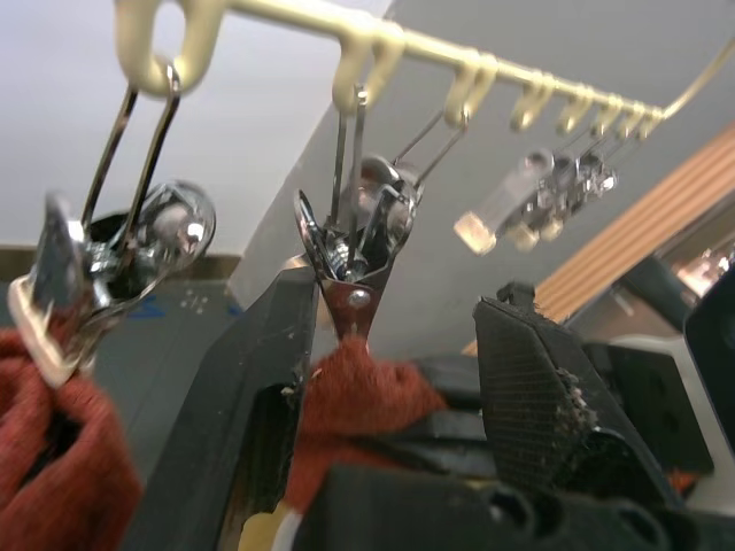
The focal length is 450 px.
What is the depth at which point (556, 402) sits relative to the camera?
0.233ft

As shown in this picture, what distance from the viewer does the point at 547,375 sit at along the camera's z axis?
75mm

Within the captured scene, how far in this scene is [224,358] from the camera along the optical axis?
0.231 feet

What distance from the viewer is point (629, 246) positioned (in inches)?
17.63

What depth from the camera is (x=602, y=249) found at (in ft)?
1.511

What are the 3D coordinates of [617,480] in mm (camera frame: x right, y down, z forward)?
(36, 30, 64)

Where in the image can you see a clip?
(350, 257)

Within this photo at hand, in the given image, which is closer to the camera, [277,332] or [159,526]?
[159,526]

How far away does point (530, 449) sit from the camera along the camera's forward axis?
0.073 meters

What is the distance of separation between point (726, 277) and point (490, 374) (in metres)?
0.078

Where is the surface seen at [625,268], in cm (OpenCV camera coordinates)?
(26.4, -0.6, 45.4)

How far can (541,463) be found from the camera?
2.73 inches

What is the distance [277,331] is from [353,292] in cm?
3.1

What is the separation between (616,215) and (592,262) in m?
0.057

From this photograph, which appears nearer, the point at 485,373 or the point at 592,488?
the point at 592,488

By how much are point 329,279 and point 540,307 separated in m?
0.459

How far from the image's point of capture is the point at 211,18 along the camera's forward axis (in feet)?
0.311

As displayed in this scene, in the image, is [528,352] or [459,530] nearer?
[459,530]
